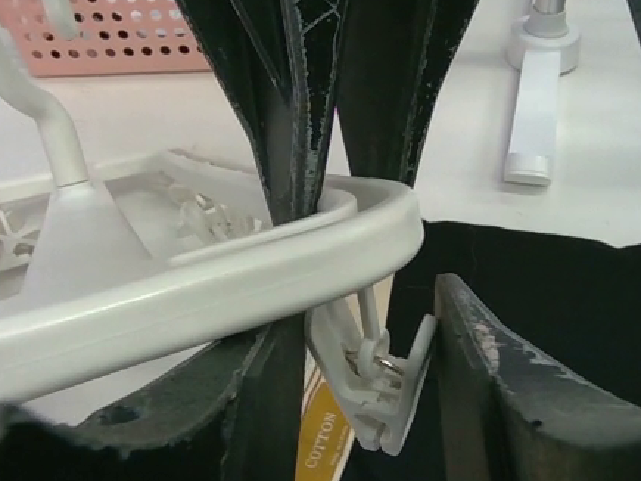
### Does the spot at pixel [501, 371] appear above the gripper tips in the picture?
Nope

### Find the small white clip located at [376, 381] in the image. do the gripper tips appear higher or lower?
Higher

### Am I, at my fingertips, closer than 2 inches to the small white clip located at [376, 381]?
Yep

